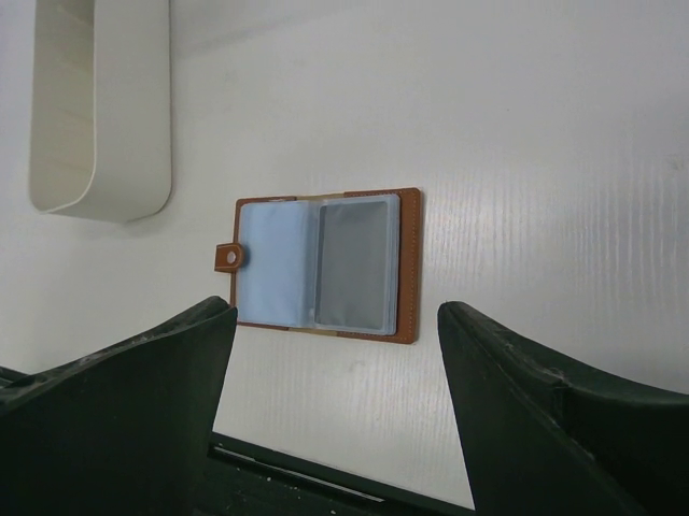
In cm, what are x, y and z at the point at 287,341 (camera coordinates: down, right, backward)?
(6.5, -4.5, -31.9)

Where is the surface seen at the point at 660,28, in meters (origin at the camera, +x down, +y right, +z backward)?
(-0.130, 0.178, -0.236)

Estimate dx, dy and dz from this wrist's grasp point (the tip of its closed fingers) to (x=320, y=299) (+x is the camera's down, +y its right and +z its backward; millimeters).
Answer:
(12, -16, -149)

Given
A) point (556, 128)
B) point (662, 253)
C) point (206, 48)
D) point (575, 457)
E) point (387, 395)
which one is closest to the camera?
point (575, 457)

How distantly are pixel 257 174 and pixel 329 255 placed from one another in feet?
0.329

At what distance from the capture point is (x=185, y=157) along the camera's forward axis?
378 millimetres

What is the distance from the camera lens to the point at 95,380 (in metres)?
0.072

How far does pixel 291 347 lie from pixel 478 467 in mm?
225

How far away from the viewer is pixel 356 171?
0.305 meters

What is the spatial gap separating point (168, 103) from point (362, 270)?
0.252 meters

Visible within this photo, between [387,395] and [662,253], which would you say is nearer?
[662,253]

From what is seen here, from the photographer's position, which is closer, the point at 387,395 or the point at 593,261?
the point at 593,261

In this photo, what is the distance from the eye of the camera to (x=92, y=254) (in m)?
0.427

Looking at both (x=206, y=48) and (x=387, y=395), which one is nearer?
(x=387, y=395)

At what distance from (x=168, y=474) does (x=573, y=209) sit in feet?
0.805

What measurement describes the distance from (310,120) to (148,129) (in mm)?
147

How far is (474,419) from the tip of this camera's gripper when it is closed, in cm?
5.9

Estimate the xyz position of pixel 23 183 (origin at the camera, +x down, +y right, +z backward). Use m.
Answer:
(-0.091, -0.397, -0.503)

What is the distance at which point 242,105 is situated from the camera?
355mm

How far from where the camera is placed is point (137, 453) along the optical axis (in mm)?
79

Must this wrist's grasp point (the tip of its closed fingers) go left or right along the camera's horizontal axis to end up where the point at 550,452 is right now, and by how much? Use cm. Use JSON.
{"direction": "right", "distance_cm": 3.7}

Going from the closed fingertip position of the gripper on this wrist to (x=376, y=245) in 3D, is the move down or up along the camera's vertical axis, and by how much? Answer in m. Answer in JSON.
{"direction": "up", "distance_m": 0.026}

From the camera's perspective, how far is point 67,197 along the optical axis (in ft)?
1.253

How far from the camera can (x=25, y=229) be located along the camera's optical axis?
48.9 cm

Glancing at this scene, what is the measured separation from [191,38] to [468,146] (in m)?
0.288

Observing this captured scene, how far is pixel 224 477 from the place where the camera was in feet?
1.088

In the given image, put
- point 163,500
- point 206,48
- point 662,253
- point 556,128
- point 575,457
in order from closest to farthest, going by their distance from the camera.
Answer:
point 575,457
point 163,500
point 662,253
point 556,128
point 206,48
